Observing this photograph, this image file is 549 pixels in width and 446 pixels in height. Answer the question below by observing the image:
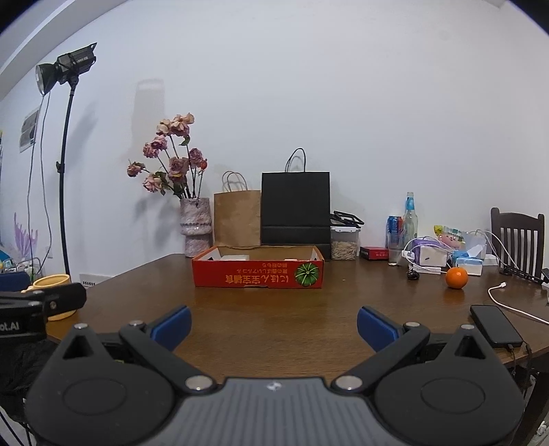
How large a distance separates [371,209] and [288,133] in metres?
0.47

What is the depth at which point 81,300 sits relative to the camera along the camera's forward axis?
0.482ft

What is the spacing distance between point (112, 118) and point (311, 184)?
3.838 ft

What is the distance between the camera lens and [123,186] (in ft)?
3.73

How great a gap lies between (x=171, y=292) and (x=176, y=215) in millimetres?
623

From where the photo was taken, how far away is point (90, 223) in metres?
1.20

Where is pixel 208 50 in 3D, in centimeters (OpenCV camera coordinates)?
(-33.9, -98.8, 96.3)

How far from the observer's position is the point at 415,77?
2.805 ft

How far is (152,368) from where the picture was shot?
0.201 feet

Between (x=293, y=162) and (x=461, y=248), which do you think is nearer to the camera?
(x=461, y=248)

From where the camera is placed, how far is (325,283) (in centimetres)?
66.4

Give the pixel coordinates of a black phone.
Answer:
[494, 325]

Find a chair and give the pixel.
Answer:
(518, 236)

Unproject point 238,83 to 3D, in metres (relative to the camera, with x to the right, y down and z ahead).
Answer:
(-0.169, -0.745, 0.978)

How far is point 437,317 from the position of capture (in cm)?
41.5

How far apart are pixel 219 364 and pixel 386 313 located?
0.33 meters

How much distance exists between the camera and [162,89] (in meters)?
1.03

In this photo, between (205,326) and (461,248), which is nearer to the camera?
(205,326)

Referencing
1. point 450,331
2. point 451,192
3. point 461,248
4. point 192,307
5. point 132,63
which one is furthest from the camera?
point 132,63
